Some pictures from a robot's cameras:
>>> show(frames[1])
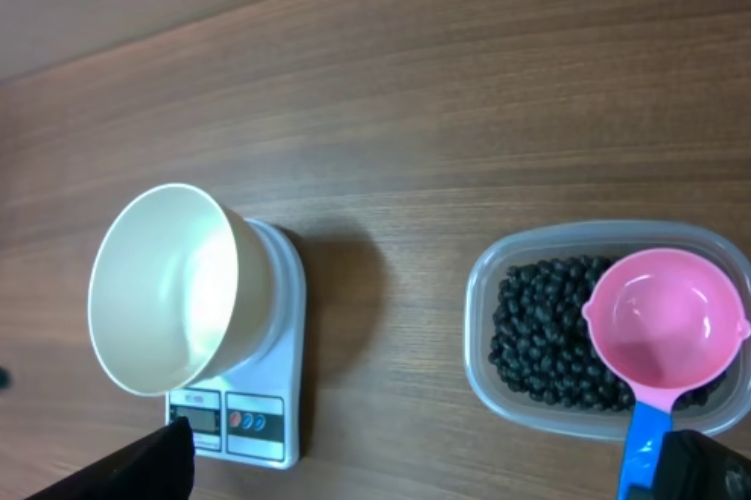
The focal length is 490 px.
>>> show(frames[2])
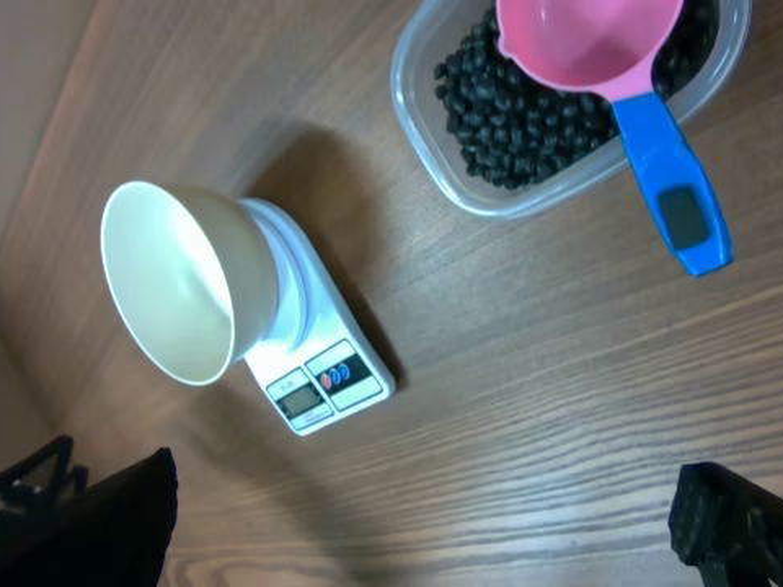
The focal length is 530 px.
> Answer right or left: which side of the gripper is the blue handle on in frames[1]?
right
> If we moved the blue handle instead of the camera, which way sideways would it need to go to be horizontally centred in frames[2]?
left
